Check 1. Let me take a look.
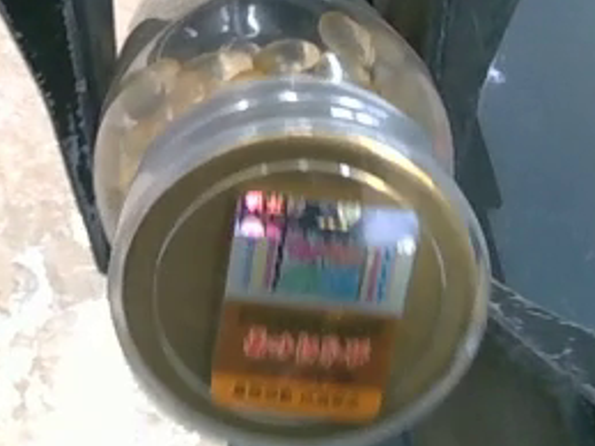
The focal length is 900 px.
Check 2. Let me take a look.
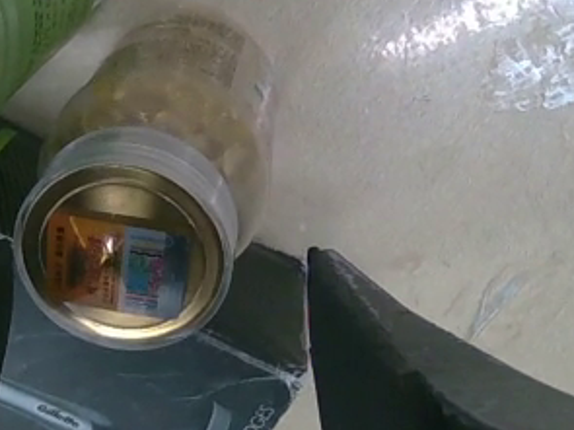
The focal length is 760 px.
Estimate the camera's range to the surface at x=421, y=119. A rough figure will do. 22 cm
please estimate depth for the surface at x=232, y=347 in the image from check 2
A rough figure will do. 19 cm
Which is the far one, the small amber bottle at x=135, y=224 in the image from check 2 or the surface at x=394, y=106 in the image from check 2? the surface at x=394, y=106 in the image from check 2
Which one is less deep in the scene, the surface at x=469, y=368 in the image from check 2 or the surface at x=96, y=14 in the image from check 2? the surface at x=469, y=368 in the image from check 2
